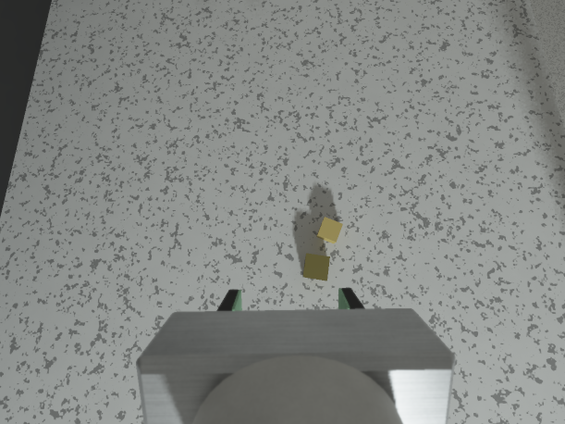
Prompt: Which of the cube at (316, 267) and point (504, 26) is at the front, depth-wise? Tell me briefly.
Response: Closer: the cube at (316, 267)

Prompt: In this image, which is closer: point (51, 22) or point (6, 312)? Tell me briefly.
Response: Point (6, 312) is closer.

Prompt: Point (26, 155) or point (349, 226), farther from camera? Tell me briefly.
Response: Probably point (26, 155).

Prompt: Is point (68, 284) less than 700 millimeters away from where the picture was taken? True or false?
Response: True

